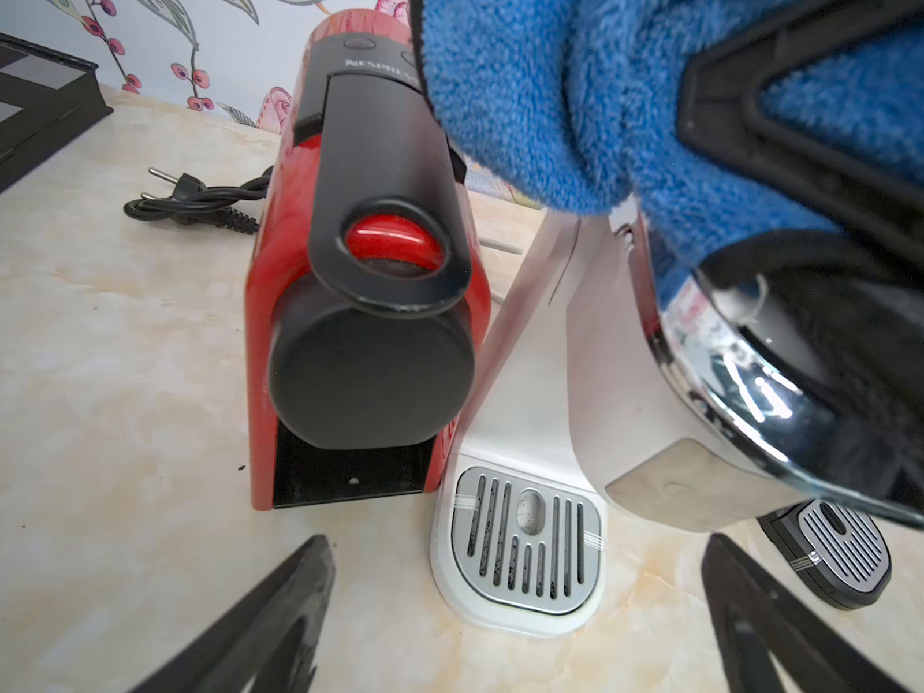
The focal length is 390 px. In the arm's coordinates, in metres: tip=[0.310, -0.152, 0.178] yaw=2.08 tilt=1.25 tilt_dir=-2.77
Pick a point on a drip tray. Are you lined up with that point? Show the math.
Drip tray: at (527, 530)
Spot straight below the gripper: (405, 650)
Gap right in the picture ≈ 0.064 m
Gap up in the picture ≈ 0.059 m
Picture right, in the arm's axes = (cos(yaw), sin(yaw)) = (cos(2.08), sin(2.08)) = (-0.487, 0.873)
Picture up, in the arm's axes = (-sin(yaw), cos(yaw)) = (-0.873, -0.487)
Move = gap right * picture right + gap up * picture up = 0.064 * (-0.487, 0.873) + 0.059 * (-0.873, -0.487) = (-0.083, 0.027) m
New position = tip + move = (0.310, -0.152) + (-0.083, 0.027) = (0.227, -0.125) m
Length of the move = sqrt((-0.083)^2 + 0.027^2) = 0.087 m
Lined up (within 0.02 m)? 0.087 >= 0.02, so no
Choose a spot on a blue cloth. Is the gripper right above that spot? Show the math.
Blue cloth: at (904, 88)
Spot straight below the gripper: (405, 650)
Gap right in the picture ≈ 0.012 m
Gap up in the picture ≈ 0.026 m
Picture right, in the arm's axes = (cos(yaw), sin(yaw)) = (cos(2.08), sin(2.08)) = (-0.487, 0.873)
Picture up, in the arm's axes = (-sin(yaw), cos(yaw)) = (-0.873, -0.487)
Move = gap right * picture right + gap up * picture up = 0.012 * (-0.487, 0.873) + 0.026 * (-0.873, -0.487) = (-0.029, -0.002) m
New position = tip + move = (0.310, -0.152) + (-0.029, -0.002) = (0.281, -0.154) m
Length of the move = sqrt((-0.029)^2 + (-0.002)^2) = 0.029 m
Lined up (within 0.02 m)? 0.029 >= 0.02, so no
